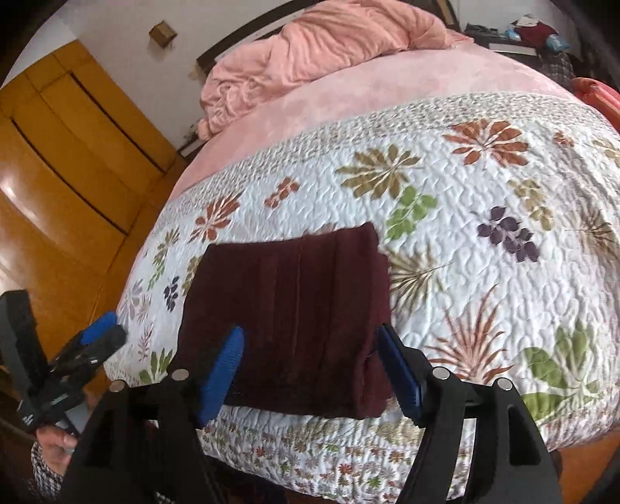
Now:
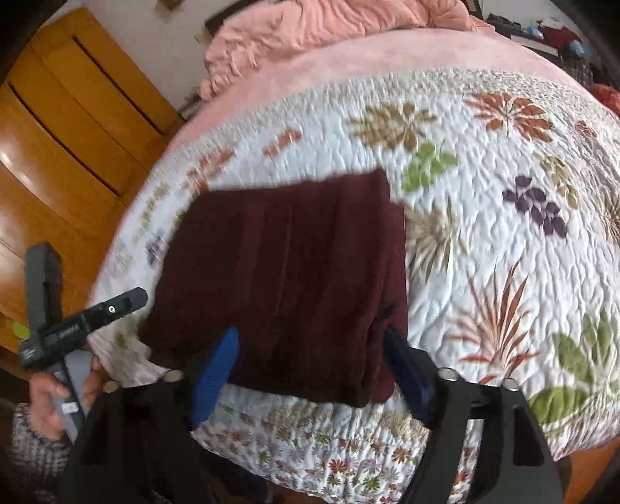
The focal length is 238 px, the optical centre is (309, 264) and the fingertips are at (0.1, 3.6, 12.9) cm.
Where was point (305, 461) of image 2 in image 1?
[319, 467]
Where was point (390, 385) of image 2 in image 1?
[382, 402]
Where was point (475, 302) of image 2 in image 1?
[451, 330]
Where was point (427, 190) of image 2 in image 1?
[409, 236]
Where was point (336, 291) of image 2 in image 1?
[337, 330]
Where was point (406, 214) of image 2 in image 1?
[391, 260]
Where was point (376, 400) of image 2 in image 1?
[373, 415]
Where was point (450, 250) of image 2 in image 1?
[429, 288]
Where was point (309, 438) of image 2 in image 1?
[321, 448]
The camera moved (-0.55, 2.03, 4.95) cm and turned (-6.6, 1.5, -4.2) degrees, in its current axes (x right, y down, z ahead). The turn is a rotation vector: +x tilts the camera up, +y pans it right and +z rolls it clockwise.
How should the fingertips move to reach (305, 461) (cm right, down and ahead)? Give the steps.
Same point in image 1: (319, 467)
Lens distortion: too large to triangulate
Depth ≈ 14.3 cm
Right of the camera ≈ -0.4 cm
Down from the camera ≈ 15.9 cm
Offset = (right, down, depth) - fingertips = (-0.4, 15.9, 14.3) - (0.1, 3.6, 12.9) = (-0.5, 12.3, 1.4) cm
Between the fingers? no
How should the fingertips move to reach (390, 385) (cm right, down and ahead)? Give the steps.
Same point in image 1: (382, 402)
Lens distortion: noticeable, but triangulation still works here
Without the rotation = (382, 402) rotated by (6.6, -1.5, 4.2) degrees = (363, 371)
Parallax in x = 363 - 390 = -27 px
Pixels from centre = 363 - 309 = 54 px
Depth = (focal length · move right - pixels from centre · move ahead) / parallax = (238 · (-0.55) - 54 · 4.95) / (-27) = (-130.9 - 267.3) / (-27) = -398.2 / (-27) = 14.7 cm
Right of the camera ≈ 5.7 cm
Down from the camera ≈ 8.7 cm
Offset = (right, down, depth) - fingertips = (5.7, 8.7, 14.7) - (0.1, 3.6, 12.9) = (5.6, 5.1, 1.8) cm
Between the fingers? no
